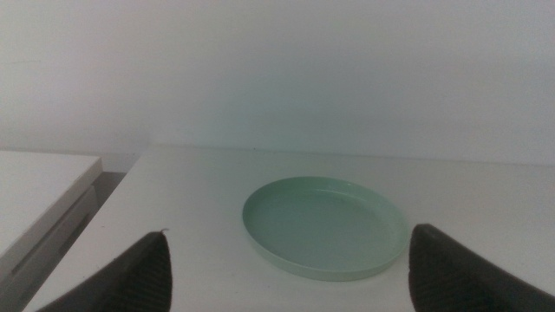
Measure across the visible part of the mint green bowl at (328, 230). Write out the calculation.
Physical size ~ 18.8 cm
Edges: (246, 228), (407, 228)
Size in pixels = 407 - 246 = 161 px
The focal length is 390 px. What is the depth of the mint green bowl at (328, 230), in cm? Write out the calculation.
Distance = focal length * physical size / size in pixels = 390 * 18.8 / 161 = 45.5 cm
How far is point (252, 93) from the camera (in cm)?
61.8
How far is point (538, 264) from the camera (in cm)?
42.0
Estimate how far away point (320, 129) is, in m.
0.644
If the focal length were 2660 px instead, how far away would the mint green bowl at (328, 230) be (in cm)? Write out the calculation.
Distance = focal length * physical size / size in pixels = 2660 * 18.8 / 161 = 310.6 cm
